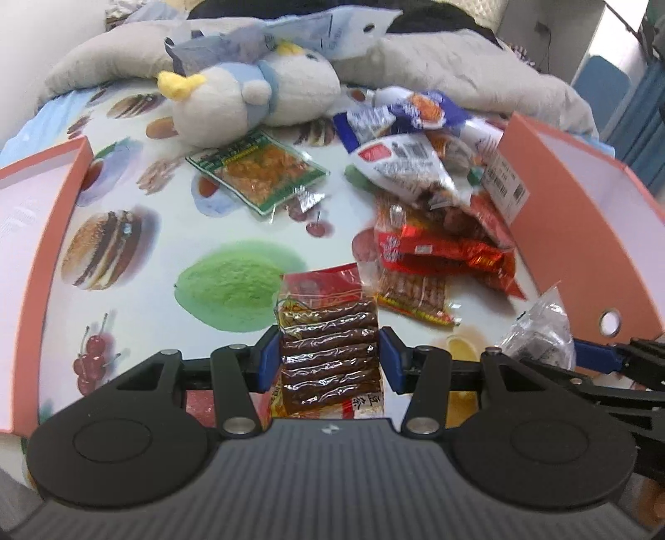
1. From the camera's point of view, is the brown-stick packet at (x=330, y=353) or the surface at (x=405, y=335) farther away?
the surface at (x=405, y=335)
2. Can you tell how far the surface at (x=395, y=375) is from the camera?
10.8 cm
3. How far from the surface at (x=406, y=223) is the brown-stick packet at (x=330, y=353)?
20.1 cm
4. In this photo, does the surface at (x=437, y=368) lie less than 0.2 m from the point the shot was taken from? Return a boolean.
true
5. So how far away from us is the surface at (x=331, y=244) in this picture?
28.3 cm
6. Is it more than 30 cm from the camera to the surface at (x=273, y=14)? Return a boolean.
true
